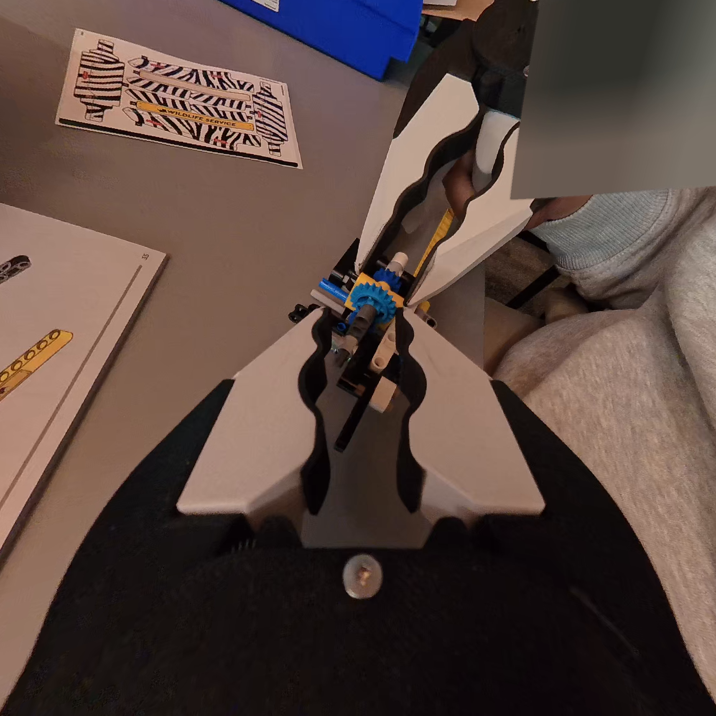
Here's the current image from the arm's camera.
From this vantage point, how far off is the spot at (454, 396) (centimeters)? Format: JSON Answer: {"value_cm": 8.9}
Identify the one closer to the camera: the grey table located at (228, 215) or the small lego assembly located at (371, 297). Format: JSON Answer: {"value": "small lego assembly"}
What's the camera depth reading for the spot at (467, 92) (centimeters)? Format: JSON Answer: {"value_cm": 15.0}
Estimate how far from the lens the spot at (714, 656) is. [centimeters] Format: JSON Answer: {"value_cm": 12.0}
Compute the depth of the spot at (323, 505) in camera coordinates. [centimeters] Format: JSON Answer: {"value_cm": 15.8}
